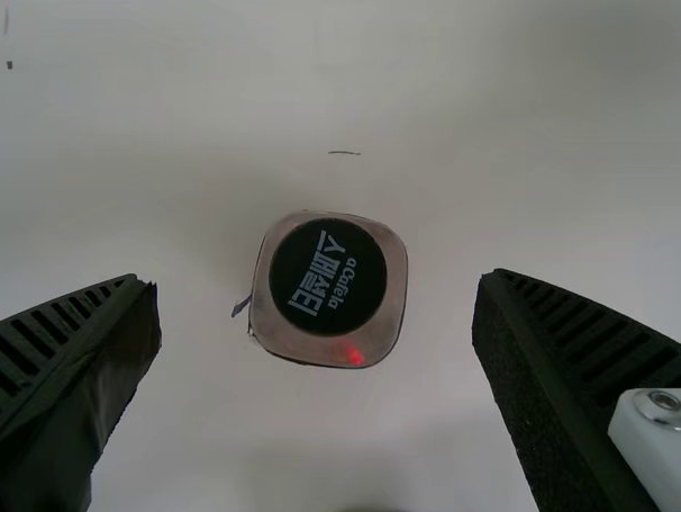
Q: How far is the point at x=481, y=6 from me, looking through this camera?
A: The point at x=481, y=6 sits about 339 mm away.
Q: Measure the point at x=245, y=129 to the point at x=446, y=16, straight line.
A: 181 mm or so.
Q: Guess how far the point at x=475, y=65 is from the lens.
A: Close to 332 mm.
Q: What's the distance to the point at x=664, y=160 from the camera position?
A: That's 323 mm.
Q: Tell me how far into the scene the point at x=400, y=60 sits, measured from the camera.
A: Roughly 331 mm.
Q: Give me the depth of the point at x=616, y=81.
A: About 331 mm from the camera.
